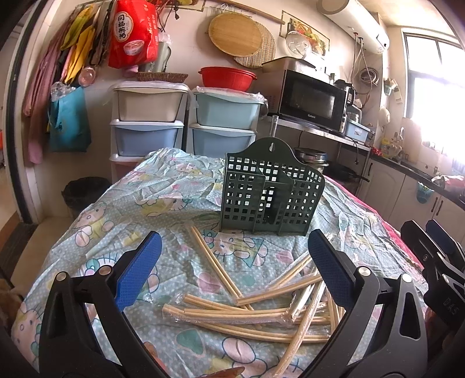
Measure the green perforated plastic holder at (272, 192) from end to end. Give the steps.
Physical size ≈ 17.3 cm
Endpoints: (269, 231), (278, 138)
Size in the image = √((278 - 269)² + (231 - 138)²) = 93 px
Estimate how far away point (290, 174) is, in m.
0.346
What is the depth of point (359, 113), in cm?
127.0
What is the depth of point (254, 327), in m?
0.142
